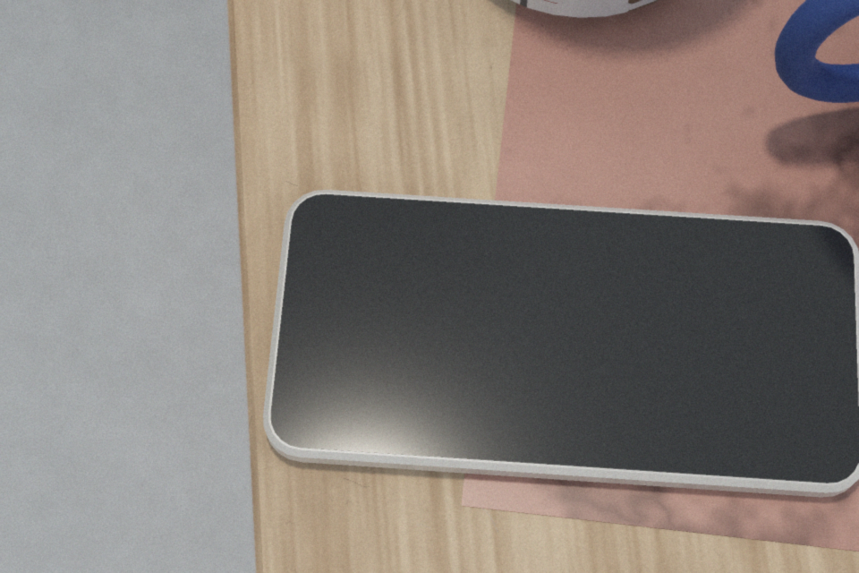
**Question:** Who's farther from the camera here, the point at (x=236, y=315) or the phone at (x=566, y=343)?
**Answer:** The point at (x=236, y=315).

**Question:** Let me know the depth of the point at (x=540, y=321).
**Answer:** 386 millimetres.

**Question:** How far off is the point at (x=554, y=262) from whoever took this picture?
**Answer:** 391 millimetres.

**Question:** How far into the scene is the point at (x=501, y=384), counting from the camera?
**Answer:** 380 millimetres.

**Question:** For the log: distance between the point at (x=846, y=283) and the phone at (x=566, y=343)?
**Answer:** 74 millimetres.

